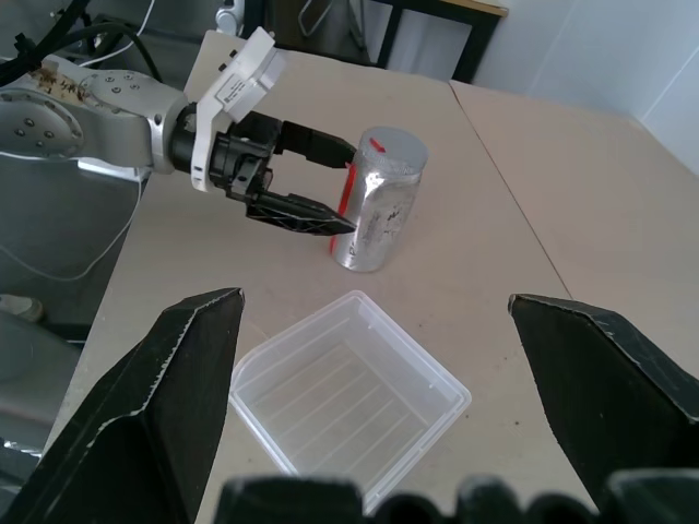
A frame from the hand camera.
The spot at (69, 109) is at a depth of 0.264 m.
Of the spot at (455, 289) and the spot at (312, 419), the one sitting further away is the spot at (455, 289).
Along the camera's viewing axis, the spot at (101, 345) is 0.275 m out.
